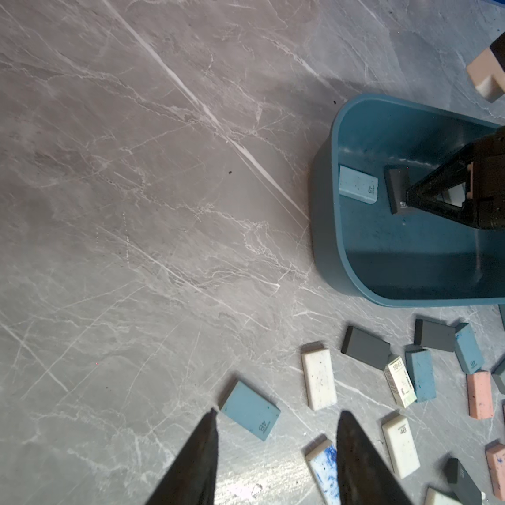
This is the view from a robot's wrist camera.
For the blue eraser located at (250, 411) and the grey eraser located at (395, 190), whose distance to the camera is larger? The grey eraser.
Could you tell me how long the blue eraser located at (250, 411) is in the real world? Approximately 4.3 cm.
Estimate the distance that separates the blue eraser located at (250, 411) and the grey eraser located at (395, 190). Approximately 24.2 cm.
